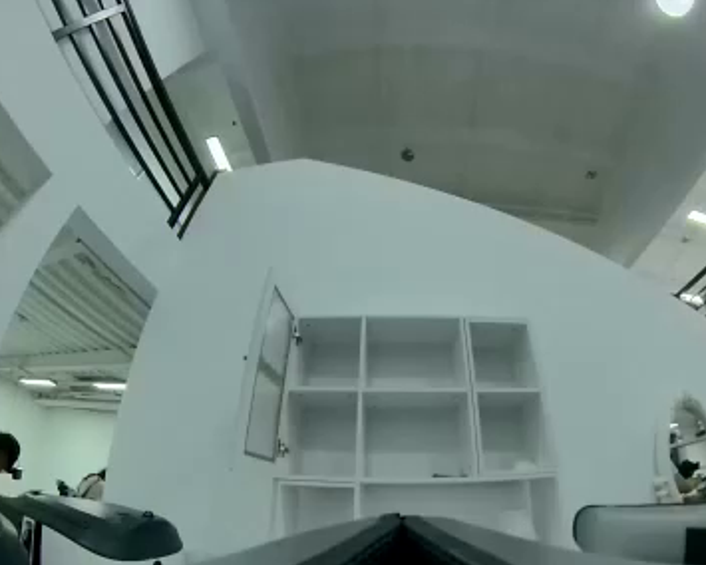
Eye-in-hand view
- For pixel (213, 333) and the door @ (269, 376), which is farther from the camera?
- pixel (213, 333)
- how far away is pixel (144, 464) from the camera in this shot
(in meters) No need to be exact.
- 1.18 m
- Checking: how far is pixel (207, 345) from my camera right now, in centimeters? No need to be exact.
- 155 cm
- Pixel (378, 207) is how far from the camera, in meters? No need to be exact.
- 2.07 m
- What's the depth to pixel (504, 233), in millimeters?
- 1818 mm
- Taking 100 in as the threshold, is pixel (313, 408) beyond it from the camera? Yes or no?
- no
